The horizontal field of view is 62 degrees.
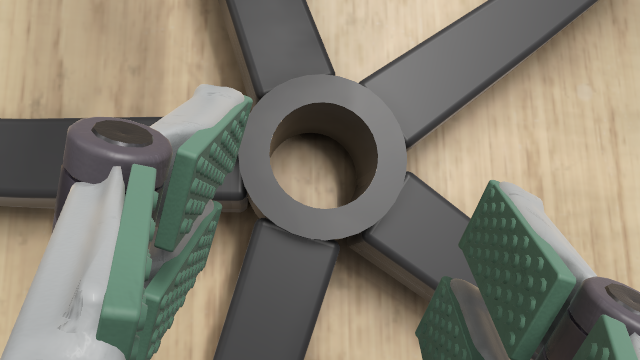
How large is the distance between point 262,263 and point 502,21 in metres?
0.172

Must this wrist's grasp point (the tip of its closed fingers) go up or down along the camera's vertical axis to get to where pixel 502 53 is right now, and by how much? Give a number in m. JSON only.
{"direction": "up", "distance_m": 0.081}

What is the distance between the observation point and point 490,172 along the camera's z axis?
301mm

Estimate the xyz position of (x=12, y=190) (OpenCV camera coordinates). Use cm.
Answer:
(-13.2, 0.4, 22.8)

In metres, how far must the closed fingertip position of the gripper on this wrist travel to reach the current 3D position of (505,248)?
0.038

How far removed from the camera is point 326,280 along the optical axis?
0.234m

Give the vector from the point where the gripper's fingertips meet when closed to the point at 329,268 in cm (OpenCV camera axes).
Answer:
(0.0, 2.2, 10.6)

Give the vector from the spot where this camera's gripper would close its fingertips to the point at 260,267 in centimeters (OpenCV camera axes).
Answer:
(-3.0, 2.1, 10.3)

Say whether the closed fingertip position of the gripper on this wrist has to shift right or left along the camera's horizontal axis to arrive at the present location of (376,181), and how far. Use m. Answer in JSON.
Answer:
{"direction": "right", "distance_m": 0.021}

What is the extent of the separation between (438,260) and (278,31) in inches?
5.12

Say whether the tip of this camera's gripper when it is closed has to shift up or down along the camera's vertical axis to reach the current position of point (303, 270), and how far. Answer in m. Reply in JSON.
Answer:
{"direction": "down", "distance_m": 0.022}

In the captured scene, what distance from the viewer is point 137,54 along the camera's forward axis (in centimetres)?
28.8

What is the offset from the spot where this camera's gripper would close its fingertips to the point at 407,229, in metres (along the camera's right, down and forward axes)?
(0.035, 0.005, 0.114)

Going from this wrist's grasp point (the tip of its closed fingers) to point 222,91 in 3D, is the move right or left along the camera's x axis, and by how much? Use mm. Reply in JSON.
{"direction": "left", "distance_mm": 27}

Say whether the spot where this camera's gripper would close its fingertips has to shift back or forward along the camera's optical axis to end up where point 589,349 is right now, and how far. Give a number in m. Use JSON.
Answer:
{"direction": "back", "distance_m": 0.047}

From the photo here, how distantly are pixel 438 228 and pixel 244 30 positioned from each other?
5.09 inches

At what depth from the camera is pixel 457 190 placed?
11.66 inches

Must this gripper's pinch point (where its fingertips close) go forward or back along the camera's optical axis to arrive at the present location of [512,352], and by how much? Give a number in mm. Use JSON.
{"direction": "back", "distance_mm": 28}

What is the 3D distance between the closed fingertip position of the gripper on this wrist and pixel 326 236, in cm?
10.4

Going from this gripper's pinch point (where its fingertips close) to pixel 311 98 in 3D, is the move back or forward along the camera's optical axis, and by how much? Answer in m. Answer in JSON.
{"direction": "forward", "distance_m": 0.115}
